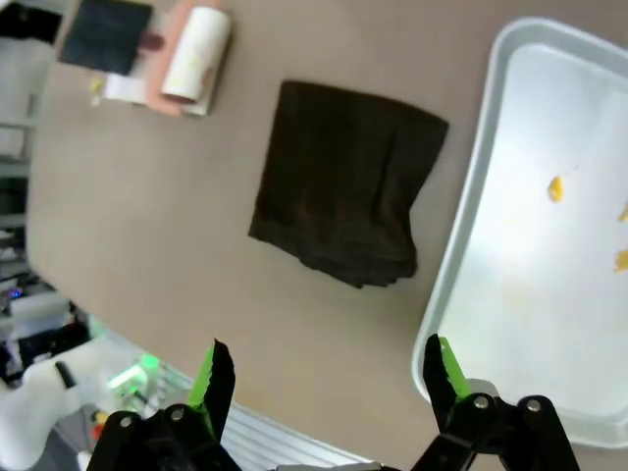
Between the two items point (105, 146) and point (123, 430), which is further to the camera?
point (105, 146)

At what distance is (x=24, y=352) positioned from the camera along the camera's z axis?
1543mm

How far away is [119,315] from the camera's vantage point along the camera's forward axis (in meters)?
0.473

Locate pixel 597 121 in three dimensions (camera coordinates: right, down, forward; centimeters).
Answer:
(25.1, -10.7, 23.3)

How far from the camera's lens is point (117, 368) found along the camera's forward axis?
61.4 centimetres

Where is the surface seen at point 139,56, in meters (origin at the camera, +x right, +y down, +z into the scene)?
(-0.187, -0.200, 0.319)

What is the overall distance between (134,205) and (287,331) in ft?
0.865

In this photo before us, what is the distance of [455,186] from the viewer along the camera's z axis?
292mm

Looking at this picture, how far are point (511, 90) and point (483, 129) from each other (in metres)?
0.057

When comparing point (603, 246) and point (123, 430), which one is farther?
point (603, 246)

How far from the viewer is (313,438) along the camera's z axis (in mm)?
371

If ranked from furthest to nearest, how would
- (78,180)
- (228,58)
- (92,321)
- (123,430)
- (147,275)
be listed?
(92,321) > (78,180) > (147,275) > (228,58) > (123,430)

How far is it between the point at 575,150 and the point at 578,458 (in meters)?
0.319

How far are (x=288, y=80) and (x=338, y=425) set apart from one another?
1.206ft

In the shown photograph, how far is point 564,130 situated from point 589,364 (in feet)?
0.710

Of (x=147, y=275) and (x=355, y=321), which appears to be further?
(x=147, y=275)

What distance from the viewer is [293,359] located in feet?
1.206

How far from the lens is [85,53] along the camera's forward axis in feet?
0.936

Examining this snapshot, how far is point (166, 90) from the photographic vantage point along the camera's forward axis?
0.326 meters

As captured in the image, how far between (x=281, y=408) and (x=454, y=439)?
0.342 meters

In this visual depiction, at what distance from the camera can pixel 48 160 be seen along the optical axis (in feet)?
1.733

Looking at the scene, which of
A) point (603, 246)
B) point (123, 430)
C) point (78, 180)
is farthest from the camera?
point (78, 180)

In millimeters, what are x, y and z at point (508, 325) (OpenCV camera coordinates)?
(173, 74, 281)
